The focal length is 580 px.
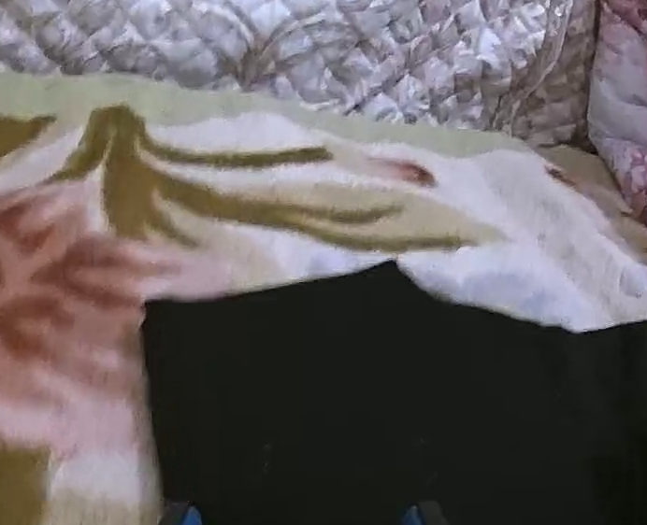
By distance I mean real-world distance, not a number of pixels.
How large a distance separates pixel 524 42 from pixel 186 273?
17.67 inches

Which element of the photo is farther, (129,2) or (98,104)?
(129,2)

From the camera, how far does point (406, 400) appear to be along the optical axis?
0.199 m

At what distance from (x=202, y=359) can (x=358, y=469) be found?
63mm

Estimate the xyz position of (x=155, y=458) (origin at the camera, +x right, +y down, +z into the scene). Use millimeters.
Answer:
(-49, 56, 156)

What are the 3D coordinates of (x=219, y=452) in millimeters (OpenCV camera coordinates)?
(-31, 55, 160)

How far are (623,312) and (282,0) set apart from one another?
347 millimetres

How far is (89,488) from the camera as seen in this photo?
0.472 ft

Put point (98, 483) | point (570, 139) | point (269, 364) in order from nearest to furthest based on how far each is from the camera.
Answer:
point (98, 483)
point (269, 364)
point (570, 139)

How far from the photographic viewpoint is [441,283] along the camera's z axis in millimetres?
297

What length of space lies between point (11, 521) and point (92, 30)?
0.385 m

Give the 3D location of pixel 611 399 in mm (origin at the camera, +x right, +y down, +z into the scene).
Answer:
(135, 58, 237)

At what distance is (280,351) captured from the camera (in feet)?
0.658

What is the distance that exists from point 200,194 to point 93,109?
0.108m

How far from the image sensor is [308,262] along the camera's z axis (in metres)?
0.278

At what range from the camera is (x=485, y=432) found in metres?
0.198

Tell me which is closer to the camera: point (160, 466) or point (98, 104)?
point (160, 466)

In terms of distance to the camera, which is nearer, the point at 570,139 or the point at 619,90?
the point at 619,90

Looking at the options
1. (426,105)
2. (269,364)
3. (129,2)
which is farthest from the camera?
(426,105)

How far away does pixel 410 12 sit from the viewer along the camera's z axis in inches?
19.20

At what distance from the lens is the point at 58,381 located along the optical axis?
0.560 feet

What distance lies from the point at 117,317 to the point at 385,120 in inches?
13.77

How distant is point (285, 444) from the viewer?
16.9 cm
